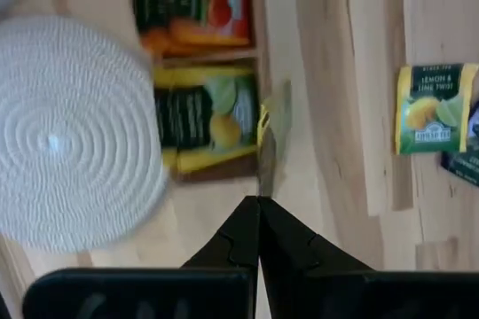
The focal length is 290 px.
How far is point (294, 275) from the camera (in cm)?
6.3
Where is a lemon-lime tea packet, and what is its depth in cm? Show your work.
Position in the image: (434, 85)
Edges: (436, 65), (436, 151)
Size in pixels = 151 - 65 = 86 px
Actual size ~ 7.4 cm
Depth = focal length * actual size / size in pixels = 290 * 7.4 / 86 = 25.0 cm
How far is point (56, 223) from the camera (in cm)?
25.6
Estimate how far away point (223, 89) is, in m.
0.19
